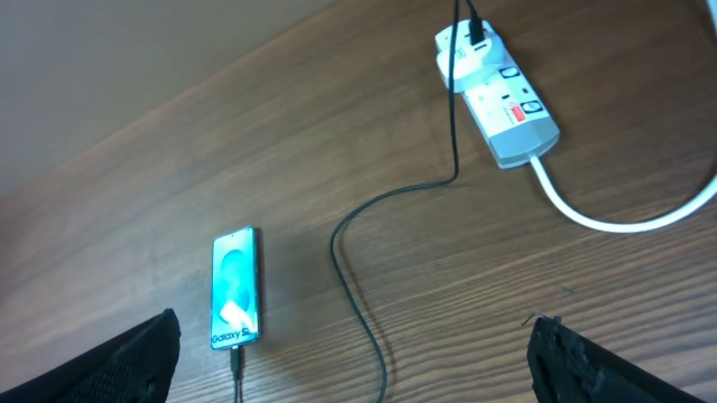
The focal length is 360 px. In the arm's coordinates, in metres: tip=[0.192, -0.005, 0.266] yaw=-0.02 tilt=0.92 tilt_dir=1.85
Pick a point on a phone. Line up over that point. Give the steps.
Phone: pixel (235, 256)
Spot straight below the gripper: (464, 358)
Error right in the image ≈ -0.271 m
Error up in the image ≈ 0.120 m
Image right, in the arm's axes = (cos(yaw), sin(yaw)) = (cos(-0.02), sin(-0.02)) = (1.000, -0.020)
Image up, in the arm's axes = (-sin(yaw), cos(yaw)) = (0.020, 1.000)
Move = error right * image right + error up * image up = -0.271 * (1.000, -0.020) + 0.120 * (0.020, 1.000) = (-0.269, 0.125) m
New position = tip + move = (0.192, -0.005) + (-0.269, 0.125) = (-0.077, 0.120) m
Length of the move = sqrt((-0.269)^2 + 0.125^2) = 0.297 m
Lined up already (within 0.02 m)? 0.297 >= 0.02, so no
